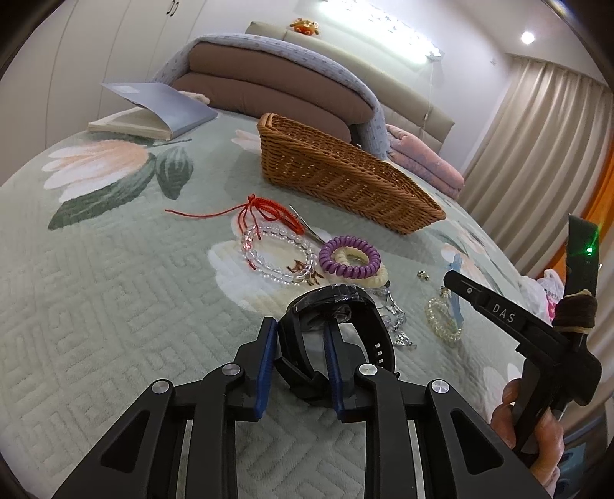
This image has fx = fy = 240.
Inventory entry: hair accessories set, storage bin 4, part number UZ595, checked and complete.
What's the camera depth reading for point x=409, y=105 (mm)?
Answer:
1468
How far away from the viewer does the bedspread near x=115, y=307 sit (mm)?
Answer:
96
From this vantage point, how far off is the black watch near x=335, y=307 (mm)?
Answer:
117
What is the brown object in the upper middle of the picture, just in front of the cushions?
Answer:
It is a wicker basket.
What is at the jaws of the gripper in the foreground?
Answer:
A shiny black band-shaped object is at the gripper's jaws.
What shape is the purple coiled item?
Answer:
It is shaped like a ring.
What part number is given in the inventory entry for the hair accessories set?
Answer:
The part number is UZ595.
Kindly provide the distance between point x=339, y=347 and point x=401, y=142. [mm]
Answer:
1445
